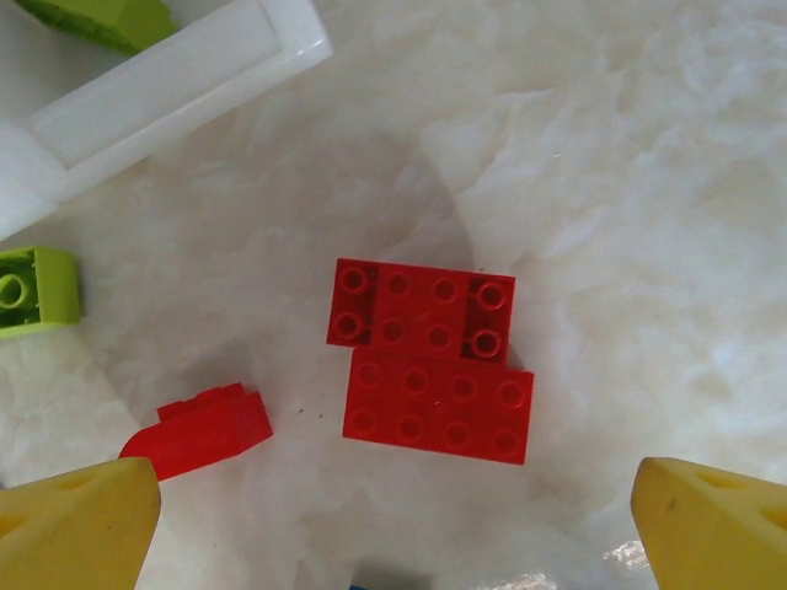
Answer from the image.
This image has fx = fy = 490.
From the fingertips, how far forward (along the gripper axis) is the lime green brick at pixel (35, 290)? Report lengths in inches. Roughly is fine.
4 inches.
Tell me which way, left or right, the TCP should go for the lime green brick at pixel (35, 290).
Left.
